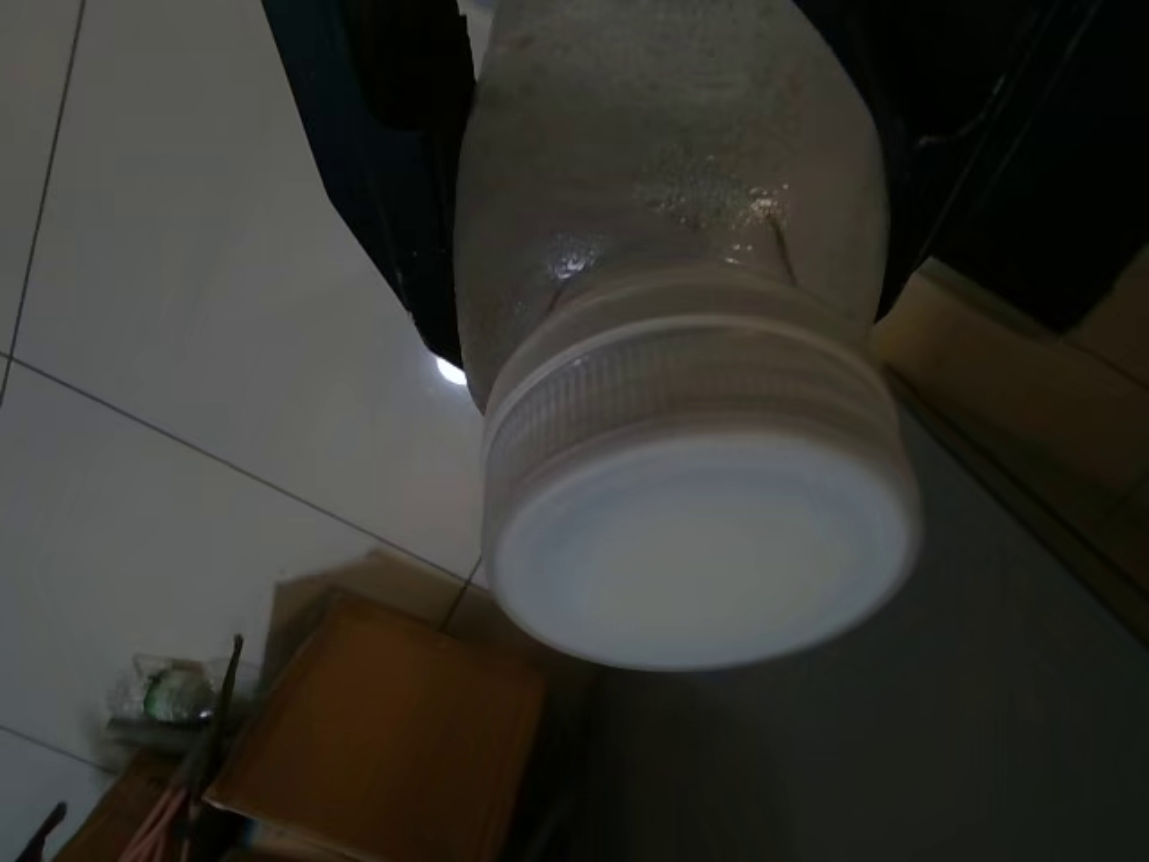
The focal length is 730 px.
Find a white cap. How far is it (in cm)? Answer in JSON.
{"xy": [704, 498], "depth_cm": 6.0}
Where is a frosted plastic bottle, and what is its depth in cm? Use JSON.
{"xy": [672, 214], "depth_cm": 6.7}
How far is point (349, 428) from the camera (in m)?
0.824
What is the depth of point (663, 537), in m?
0.064
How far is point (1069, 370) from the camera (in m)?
1.039
